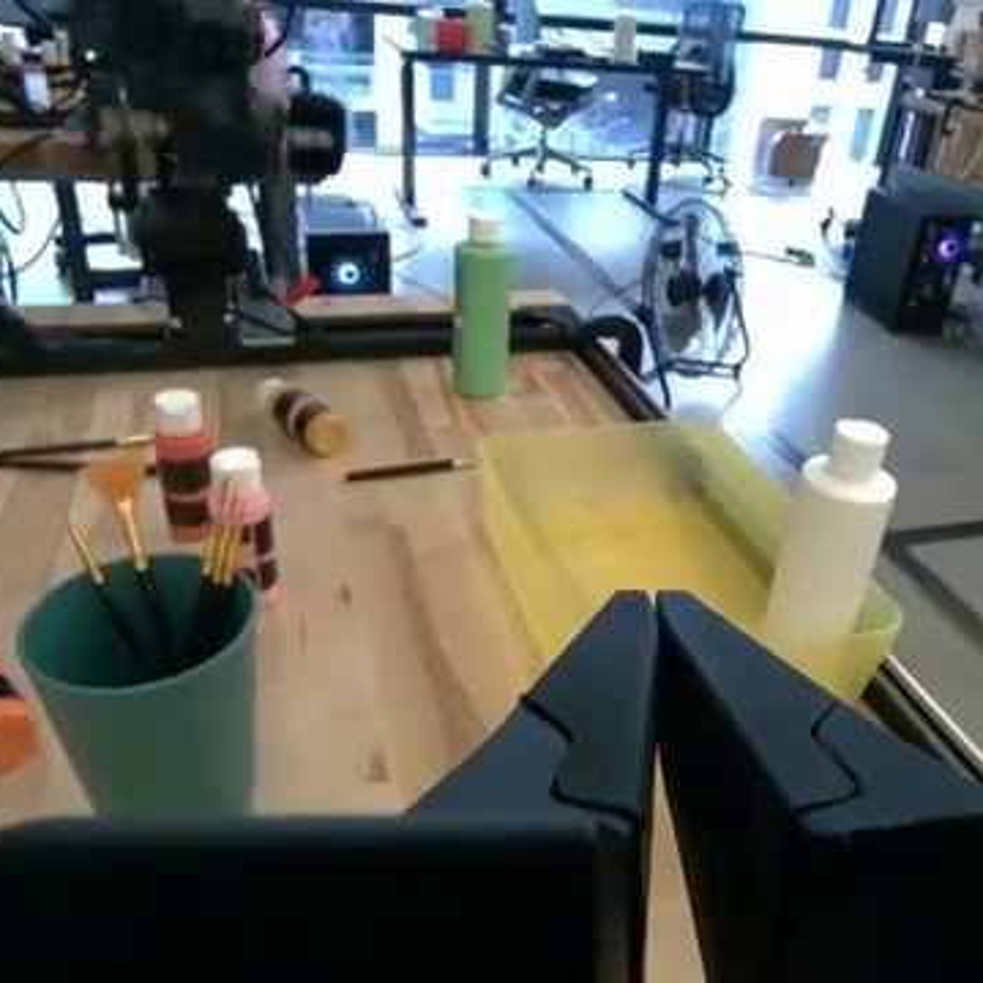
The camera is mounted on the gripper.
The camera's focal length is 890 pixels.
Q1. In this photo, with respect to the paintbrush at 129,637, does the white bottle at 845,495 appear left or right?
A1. Right.

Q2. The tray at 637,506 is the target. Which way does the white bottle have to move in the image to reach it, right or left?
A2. Left.

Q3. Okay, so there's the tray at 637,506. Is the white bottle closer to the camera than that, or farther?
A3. Closer.

